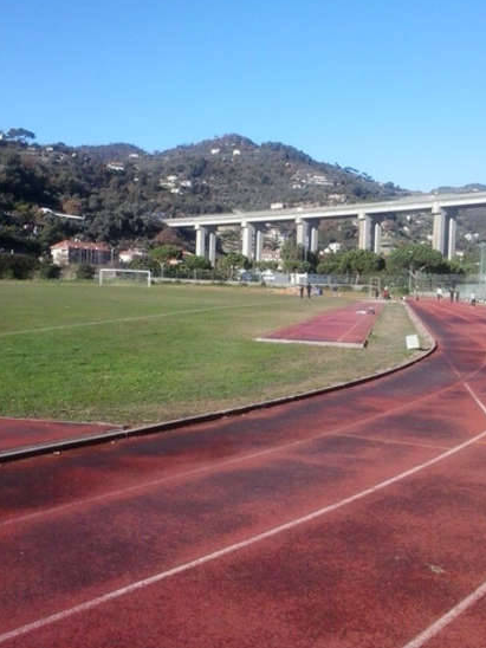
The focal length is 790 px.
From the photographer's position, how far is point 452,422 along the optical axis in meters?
11.4

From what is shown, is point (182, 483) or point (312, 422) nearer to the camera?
point (182, 483)

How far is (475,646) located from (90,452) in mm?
5354

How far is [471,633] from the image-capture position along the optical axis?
4512 millimetres

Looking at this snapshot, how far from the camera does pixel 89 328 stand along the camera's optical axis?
87.0ft

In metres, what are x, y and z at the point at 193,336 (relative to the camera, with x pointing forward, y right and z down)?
(24.83, -1.55, 0.39)

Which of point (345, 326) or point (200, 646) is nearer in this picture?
point (200, 646)

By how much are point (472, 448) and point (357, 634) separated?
5.55 m

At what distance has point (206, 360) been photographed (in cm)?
1812

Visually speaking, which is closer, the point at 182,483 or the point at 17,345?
the point at 182,483

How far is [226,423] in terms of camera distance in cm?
1078

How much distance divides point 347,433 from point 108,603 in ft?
19.8

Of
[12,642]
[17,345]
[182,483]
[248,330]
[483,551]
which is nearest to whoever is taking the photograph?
[12,642]

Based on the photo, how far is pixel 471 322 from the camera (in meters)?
38.8

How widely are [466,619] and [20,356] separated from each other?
1417 centimetres

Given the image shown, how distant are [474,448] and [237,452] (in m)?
2.90

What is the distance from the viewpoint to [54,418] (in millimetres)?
10460

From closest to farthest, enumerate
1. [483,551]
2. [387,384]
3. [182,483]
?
[483,551], [182,483], [387,384]

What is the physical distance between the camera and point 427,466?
8551 mm

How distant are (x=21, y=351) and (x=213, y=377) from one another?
5.67 metres

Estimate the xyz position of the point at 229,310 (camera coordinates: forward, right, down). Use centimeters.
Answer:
(4247, -70, -73)

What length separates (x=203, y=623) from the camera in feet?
14.8

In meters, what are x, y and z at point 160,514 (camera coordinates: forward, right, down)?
(6.55, -0.68, 1.56)
